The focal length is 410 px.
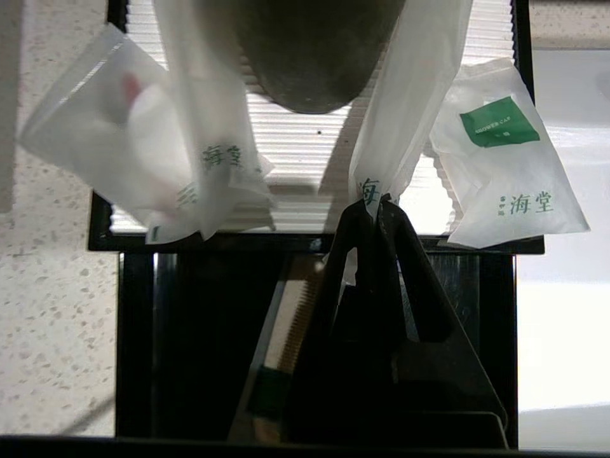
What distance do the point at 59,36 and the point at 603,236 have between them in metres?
0.51

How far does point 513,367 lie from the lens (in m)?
0.21

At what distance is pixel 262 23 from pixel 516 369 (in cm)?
20.2

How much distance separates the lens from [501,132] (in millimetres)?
184

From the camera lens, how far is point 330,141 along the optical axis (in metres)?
0.20

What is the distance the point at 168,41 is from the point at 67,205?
0.13 m

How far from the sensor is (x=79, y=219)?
0.27 m

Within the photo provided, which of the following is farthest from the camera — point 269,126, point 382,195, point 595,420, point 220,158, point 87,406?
point 595,420

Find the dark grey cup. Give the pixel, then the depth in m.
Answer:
(313, 51), 0.146 m

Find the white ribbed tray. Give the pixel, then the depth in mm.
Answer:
(305, 144), 199 mm

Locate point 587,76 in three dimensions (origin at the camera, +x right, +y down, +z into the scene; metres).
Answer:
(0.221, -0.120, 0.303)

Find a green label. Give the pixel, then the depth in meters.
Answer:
[501, 124], 0.185 meters

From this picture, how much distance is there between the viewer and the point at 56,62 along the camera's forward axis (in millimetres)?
282

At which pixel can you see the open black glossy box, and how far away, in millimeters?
(197, 343), 246 millimeters

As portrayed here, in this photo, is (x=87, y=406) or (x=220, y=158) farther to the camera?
(x=87, y=406)

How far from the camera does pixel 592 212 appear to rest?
0.41m

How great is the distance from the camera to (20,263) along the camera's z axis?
264 mm

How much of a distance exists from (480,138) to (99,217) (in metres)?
0.18

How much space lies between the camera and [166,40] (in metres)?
0.20

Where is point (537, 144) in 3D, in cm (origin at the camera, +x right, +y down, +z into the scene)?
(10.8, -3.9, 18.3)

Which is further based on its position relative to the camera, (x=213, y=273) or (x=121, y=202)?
(x=213, y=273)
